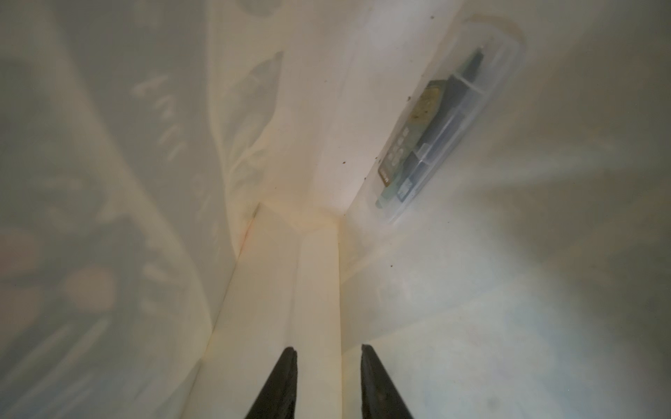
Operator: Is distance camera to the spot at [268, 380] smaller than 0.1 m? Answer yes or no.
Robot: yes
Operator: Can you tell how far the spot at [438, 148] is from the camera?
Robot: Maybe 151 mm.
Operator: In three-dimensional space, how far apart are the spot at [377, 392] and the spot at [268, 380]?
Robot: Best guess: 34 mm.
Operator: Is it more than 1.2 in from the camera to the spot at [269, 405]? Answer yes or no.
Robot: yes
